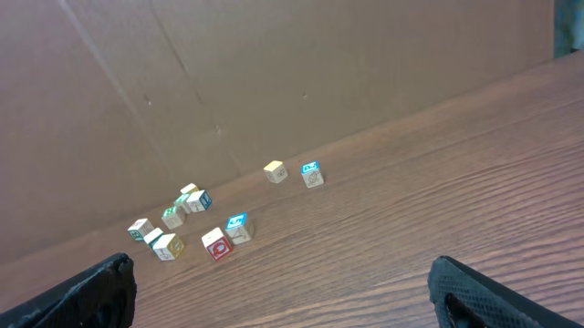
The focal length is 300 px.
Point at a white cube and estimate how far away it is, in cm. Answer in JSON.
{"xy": [313, 178], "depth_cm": 48.6}
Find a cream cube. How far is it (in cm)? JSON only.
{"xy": [140, 228], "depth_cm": 55.9}
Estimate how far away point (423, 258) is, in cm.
29.2
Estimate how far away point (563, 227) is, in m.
0.261
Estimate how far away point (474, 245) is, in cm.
28.1
